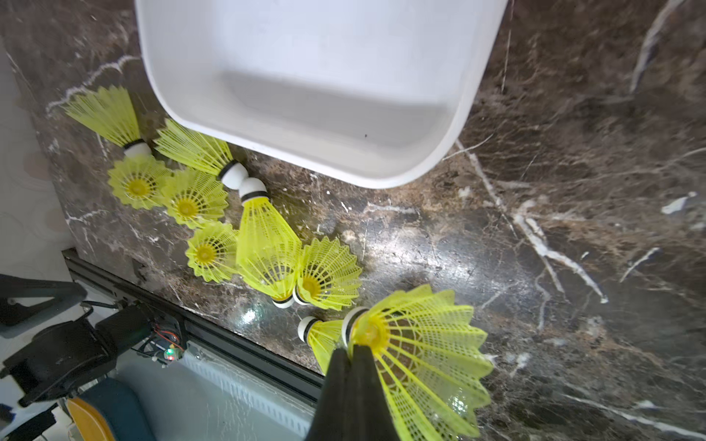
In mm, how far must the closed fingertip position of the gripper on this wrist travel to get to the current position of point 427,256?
139

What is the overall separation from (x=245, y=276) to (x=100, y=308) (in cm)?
49.9

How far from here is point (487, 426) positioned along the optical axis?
260 millimetres

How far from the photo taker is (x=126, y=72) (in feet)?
1.01

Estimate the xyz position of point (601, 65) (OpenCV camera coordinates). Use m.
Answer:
(0.143, -0.083, 0.141)

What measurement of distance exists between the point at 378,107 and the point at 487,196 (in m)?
0.10

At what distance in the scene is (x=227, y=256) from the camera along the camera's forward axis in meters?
0.31

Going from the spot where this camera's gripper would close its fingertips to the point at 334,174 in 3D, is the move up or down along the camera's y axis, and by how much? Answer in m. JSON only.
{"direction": "up", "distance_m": 0.077}

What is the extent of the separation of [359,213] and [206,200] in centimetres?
20.5

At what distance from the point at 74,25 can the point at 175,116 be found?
30.3cm

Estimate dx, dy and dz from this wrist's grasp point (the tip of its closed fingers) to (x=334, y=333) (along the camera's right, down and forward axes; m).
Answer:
(-0.018, 0.052, 0.141)

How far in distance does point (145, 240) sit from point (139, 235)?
1.3 cm

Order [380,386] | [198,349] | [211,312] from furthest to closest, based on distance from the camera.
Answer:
[198,349]
[211,312]
[380,386]

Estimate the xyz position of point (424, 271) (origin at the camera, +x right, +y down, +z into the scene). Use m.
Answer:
(0.065, 0.044, 0.222)

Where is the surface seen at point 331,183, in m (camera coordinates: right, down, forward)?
(-0.019, -0.032, 0.234)

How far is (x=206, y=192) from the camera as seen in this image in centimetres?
30.6

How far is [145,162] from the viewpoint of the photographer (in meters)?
0.31

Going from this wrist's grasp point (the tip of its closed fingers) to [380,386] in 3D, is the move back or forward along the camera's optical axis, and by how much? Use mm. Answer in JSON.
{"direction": "back", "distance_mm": 22}

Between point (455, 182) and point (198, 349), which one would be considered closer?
point (455, 182)

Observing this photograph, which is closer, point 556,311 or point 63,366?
point 556,311

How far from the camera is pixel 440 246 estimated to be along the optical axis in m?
0.21

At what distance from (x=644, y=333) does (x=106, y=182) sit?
25.86 inches

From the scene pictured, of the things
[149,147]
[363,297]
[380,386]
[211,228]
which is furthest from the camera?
[149,147]

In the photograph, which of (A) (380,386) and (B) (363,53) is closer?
(A) (380,386)

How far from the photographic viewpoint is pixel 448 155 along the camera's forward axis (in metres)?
0.19

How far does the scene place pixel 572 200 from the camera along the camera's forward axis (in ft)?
0.54

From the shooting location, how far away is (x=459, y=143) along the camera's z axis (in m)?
0.18
